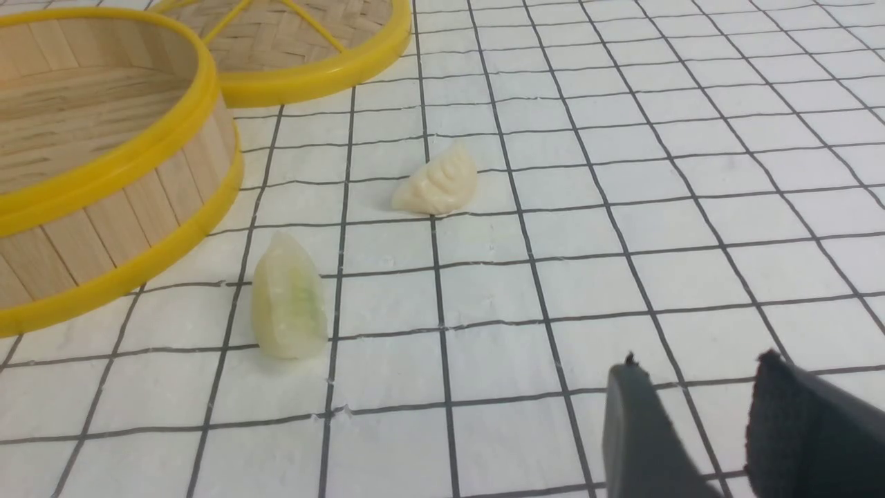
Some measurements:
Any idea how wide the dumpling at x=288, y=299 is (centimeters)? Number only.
3.2
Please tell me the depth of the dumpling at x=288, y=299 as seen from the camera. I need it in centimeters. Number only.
27.6
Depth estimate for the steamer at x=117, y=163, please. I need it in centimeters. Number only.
28.2
